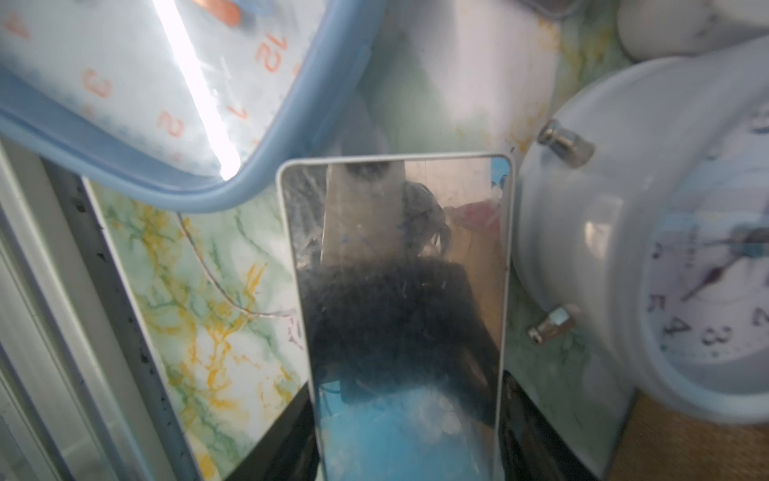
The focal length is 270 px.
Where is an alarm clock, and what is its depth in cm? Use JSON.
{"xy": [642, 234], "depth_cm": 5.1}
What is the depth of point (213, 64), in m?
0.086
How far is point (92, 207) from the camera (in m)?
0.098
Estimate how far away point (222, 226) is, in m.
0.099
